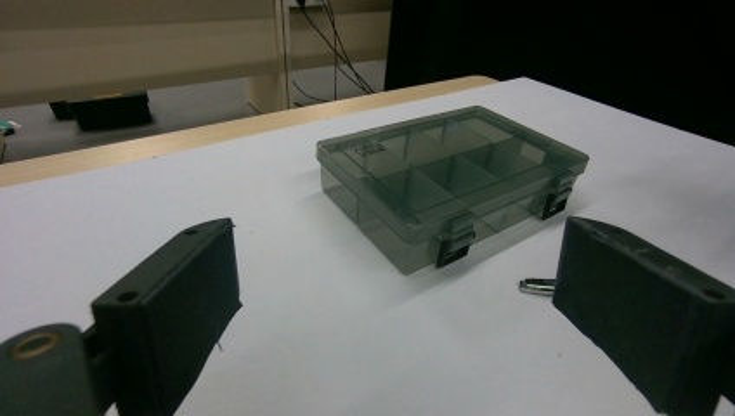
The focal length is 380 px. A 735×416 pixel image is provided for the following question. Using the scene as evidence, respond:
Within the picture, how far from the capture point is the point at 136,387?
0.206 feet

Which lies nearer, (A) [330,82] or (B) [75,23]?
(B) [75,23]

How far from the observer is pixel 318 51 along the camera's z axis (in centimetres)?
171.7

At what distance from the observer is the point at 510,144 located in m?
0.343

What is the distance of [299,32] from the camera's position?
1.619 meters

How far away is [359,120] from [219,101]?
2.029m

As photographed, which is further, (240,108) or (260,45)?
(240,108)

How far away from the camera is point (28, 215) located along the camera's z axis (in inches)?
11.30

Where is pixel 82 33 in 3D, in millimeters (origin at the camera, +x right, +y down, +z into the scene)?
(-953, -586, 1253)

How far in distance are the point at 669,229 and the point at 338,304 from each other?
297 mm

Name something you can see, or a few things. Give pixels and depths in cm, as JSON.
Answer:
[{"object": "box", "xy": [451, 177], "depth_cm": 32.1}]

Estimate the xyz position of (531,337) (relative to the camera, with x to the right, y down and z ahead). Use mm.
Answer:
(99, 77, 223)

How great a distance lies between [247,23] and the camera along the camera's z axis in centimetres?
150.4

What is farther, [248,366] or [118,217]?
[118,217]

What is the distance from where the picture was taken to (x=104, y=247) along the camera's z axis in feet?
0.871

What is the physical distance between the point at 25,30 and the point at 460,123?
148.8 centimetres

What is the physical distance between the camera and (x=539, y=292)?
25.1 centimetres

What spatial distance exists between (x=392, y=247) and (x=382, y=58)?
1.872 metres
